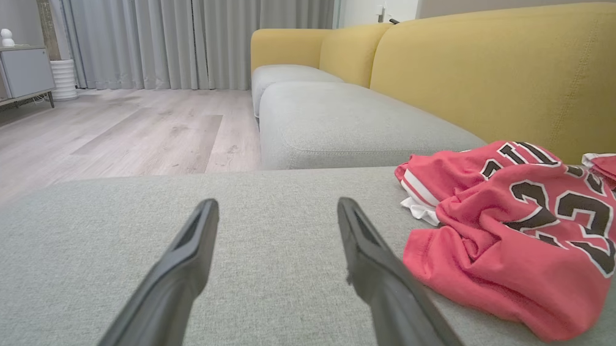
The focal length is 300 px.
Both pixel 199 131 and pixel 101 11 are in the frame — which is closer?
pixel 199 131

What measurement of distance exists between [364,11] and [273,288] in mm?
2761

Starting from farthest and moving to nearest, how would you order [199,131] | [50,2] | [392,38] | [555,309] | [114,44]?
[114,44] → [50,2] → [199,131] → [392,38] → [555,309]

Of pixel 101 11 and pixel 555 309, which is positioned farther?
pixel 101 11

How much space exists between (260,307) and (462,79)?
1.00m

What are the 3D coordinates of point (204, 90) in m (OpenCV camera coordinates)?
(-1.206, -0.970, 3.397)

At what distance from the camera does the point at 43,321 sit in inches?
7.07

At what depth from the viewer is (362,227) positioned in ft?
0.30

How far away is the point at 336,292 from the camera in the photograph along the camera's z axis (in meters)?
0.23

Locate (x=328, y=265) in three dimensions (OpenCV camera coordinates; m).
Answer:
(0.017, 0.078, 0.252)

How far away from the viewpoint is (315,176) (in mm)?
435

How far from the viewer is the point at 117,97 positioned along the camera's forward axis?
9.270 ft

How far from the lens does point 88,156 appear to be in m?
1.39

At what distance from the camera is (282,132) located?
2.609 ft

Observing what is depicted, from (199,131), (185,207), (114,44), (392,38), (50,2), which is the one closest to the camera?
(185,207)

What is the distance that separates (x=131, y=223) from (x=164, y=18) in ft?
11.92

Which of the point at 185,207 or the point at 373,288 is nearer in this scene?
the point at 373,288

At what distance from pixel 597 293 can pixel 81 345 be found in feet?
1.15

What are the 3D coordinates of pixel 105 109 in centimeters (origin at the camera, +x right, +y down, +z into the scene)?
(-171.4, -54.8, 235.7)

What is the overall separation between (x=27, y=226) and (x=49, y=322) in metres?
0.17

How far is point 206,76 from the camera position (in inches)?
136.23

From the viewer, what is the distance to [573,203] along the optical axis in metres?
0.26

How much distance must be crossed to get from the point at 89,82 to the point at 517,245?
4.18 metres
